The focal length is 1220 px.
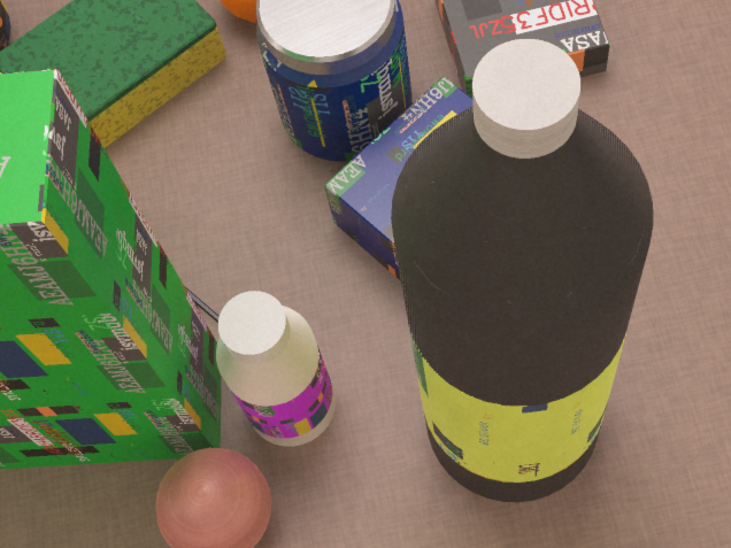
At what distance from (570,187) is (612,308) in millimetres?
57

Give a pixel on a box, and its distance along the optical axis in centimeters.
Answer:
(521,9), 68.9 centimeters

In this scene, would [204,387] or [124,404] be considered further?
[204,387]

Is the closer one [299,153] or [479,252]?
[479,252]

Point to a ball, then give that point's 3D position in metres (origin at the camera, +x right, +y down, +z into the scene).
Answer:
(213, 506), at (-0.070, 0.107, 0.562)

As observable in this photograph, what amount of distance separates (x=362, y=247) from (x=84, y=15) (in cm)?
21.5

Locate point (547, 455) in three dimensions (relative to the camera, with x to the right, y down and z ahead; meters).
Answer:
(0.080, 0.079, 0.532)

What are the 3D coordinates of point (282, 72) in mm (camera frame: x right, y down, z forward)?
(-43, -103, 621)

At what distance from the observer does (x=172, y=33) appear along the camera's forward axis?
69.5 centimetres

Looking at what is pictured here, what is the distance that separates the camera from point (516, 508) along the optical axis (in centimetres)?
60.2

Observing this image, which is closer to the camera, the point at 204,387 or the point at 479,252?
the point at 479,252

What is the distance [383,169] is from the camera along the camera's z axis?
635 mm

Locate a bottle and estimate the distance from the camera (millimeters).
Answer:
[274,369], 544 millimeters

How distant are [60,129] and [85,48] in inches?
12.15

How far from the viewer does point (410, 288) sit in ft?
1.37

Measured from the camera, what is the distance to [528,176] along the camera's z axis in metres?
0.35

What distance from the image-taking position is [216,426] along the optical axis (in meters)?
0.62

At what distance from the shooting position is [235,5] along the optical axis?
705 mm

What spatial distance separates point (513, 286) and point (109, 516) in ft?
1.05

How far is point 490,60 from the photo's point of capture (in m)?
0.34
